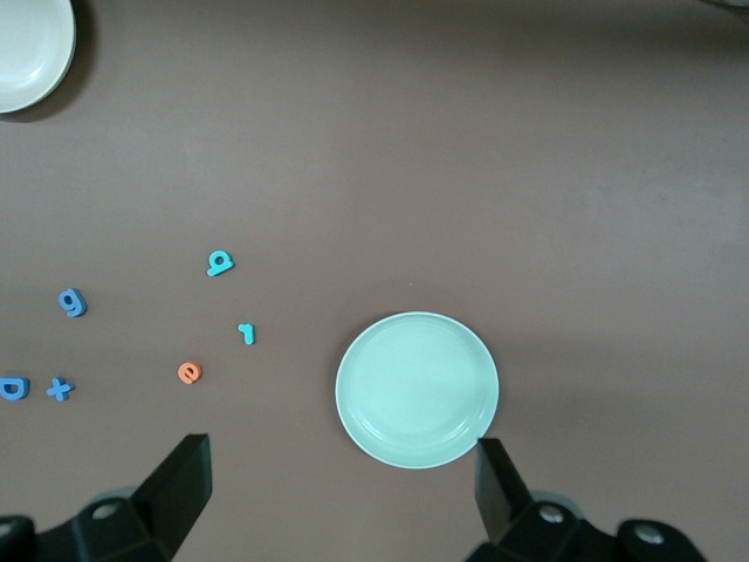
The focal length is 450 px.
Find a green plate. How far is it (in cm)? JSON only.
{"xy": [417, 383], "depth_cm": 56.8}
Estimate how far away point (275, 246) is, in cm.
55.4
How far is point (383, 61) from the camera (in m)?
0.532
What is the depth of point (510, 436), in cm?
57.9
